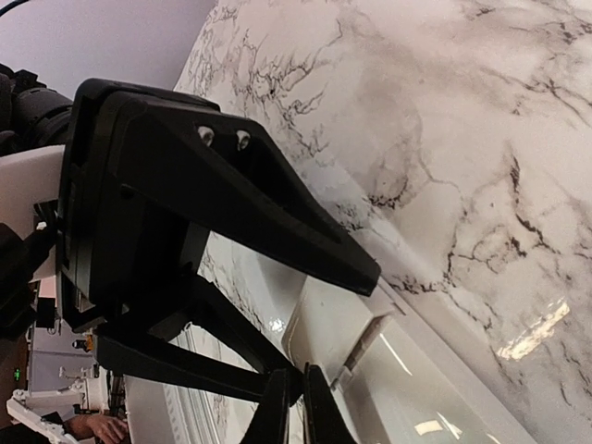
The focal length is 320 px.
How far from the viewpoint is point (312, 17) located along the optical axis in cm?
17.8

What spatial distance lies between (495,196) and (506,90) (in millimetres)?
35

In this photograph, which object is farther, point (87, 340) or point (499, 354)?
point (87, 340)

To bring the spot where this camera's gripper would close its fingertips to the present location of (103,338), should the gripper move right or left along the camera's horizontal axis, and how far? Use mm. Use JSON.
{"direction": "left", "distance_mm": 67}

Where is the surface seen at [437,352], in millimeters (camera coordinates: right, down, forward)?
(45, 40, 83)

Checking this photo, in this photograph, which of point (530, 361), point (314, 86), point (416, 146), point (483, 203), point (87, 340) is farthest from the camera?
point (87, 340)

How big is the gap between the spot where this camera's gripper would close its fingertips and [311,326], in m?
0.026

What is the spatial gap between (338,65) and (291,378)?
0.484ft

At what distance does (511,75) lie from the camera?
0.255ft

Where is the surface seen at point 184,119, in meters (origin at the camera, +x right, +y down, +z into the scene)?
(-0.028, -0.027, 0.080)

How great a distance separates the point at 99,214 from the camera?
0.268 ft

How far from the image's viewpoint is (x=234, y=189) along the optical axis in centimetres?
7.5

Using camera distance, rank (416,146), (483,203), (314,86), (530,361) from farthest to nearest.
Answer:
(314,86) > (416,146) > (483,203) > (530,361)

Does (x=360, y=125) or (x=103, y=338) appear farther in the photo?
(x=360, y=125)

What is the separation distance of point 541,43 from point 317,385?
0.125 meters

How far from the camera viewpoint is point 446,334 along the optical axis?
8.8 centimetres

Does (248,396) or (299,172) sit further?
(299,172)

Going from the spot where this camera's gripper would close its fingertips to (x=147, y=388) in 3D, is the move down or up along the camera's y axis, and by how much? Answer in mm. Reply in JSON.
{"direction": "down", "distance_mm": 199}

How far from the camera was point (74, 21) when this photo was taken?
40.7cm

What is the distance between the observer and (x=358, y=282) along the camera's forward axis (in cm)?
8.3

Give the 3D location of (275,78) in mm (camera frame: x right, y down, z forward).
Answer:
(-9, -97, 204)

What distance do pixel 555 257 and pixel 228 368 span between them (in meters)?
0.110

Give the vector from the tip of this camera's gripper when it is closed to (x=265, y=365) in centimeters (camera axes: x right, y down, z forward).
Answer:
(-1.1, 0.4, 1.9)

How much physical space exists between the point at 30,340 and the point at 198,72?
144.50 inches

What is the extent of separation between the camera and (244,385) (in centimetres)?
10.0

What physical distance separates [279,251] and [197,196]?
0.080 feet

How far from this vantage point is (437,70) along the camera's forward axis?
10.2 cm
